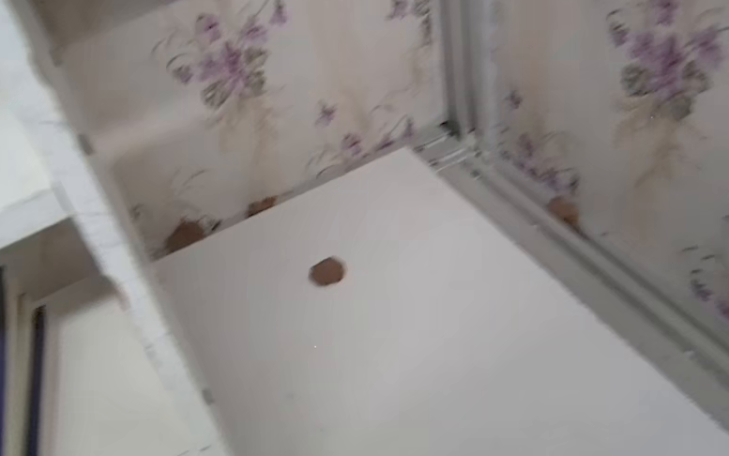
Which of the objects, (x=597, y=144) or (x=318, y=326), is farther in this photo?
(x=597, y=144)

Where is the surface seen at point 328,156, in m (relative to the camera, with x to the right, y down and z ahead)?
(-0.041, -0.066, 0.657)

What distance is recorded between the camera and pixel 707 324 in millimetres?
485

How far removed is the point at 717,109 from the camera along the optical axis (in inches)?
17.77

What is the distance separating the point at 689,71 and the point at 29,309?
43.7 cm

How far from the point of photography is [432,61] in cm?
66.1

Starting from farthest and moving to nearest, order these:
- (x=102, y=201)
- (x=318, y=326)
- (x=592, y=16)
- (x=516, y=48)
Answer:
(x=516, y=48) > (x=592, y=16) > (x=318, y=326) > (x=102, y=201)

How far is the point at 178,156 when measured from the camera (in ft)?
1.91

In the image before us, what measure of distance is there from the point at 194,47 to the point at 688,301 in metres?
0.44

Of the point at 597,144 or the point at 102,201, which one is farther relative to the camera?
the point at 597,144

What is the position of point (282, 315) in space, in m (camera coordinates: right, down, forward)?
(-0.066, 0.065, 0.484)

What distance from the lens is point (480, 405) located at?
1.305 feet

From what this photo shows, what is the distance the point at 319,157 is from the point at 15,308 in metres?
0.39

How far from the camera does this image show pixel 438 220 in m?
0.54

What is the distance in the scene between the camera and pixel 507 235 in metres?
0.52

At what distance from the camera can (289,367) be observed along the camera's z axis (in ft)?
1.45

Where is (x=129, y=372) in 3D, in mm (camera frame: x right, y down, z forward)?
(-115, 66, 291)

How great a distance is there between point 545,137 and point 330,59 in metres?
0.21

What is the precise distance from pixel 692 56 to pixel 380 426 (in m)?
0.30

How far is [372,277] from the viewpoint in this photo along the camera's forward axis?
501 millimetres

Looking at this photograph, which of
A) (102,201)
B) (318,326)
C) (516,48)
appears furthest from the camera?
(516,48)

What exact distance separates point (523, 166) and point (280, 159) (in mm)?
241

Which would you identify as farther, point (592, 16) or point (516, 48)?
point (516, 48)
